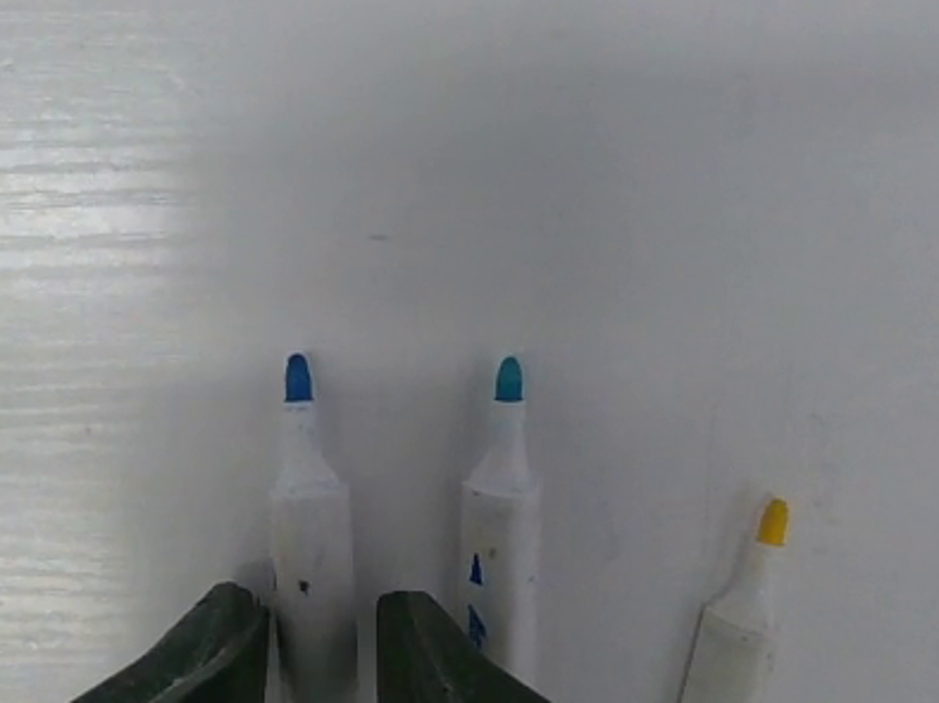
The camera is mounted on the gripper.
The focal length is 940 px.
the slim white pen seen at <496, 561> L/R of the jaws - Right.
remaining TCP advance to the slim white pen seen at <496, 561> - 0.5 centimetres.
